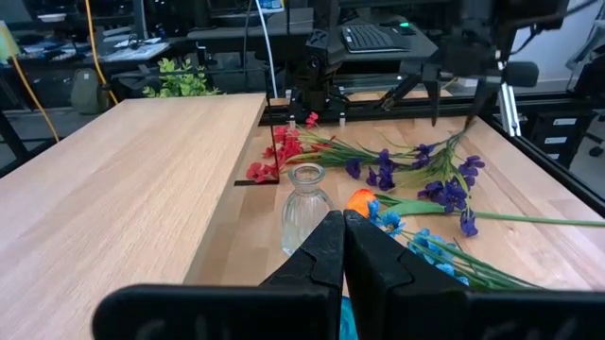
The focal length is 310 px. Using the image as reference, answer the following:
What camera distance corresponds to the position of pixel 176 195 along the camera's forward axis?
0.737ft

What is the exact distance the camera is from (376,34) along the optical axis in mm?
1039

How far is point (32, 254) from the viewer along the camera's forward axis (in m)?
0.181

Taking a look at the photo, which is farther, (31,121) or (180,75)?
(31,121)

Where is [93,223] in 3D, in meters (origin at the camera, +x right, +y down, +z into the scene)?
(-0.142, 0.034, 0.202)

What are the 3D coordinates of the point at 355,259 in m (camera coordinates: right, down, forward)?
(0.014, 0.023, 0.082)

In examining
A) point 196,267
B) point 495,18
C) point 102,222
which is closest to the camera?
point 196,267

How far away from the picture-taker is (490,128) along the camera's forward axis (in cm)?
61.1

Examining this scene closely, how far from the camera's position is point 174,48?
191.5cm

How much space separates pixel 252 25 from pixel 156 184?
2.747 ft

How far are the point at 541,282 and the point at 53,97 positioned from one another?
4047 millimetres

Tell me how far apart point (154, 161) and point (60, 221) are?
0.082m

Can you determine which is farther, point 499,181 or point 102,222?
point 499,181

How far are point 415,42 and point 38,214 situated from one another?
3.427ft

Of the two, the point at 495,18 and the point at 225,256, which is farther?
the point at 495,18

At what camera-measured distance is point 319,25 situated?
566 mm

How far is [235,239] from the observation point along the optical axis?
1.273 feet

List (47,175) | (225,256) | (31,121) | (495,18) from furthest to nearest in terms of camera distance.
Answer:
(31,121)
(495,18)
(225,256)
(47,175)

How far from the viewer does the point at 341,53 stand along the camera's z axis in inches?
23.89

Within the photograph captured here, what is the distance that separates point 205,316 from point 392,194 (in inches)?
17.11

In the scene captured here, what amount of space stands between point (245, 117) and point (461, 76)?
0.313 metres

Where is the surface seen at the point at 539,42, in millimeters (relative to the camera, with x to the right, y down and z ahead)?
(2076, -1156, 2685)

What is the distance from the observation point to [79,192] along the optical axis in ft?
0.765
